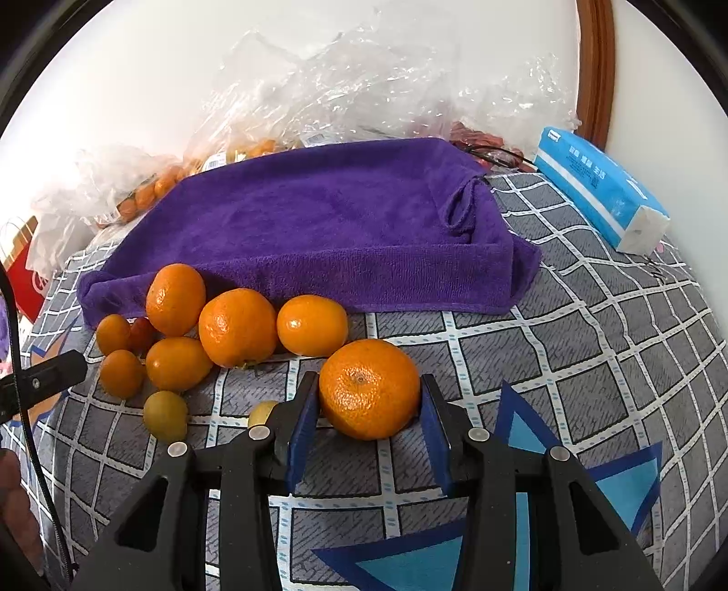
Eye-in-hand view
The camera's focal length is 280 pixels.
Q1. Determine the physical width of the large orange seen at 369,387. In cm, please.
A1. 3.9

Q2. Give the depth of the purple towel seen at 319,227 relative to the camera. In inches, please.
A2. 8.4

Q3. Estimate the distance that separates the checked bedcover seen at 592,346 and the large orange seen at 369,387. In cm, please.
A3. 12.3

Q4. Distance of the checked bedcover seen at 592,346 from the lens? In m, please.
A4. 0.116

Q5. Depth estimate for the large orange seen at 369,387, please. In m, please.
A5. 0.098

